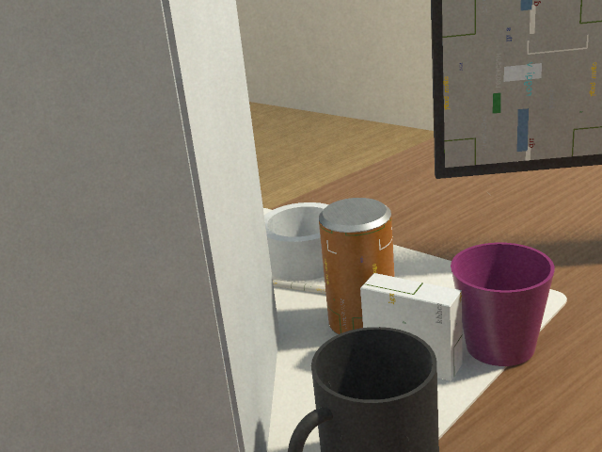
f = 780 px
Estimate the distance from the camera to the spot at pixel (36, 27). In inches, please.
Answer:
15.1 inches
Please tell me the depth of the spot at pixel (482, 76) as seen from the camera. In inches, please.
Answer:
28.5 inches
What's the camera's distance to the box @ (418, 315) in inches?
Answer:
25.8 inches
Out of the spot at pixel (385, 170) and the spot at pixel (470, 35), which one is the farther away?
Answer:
the spot at pixel (385, 170)
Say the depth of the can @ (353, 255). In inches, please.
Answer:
27.1 inches
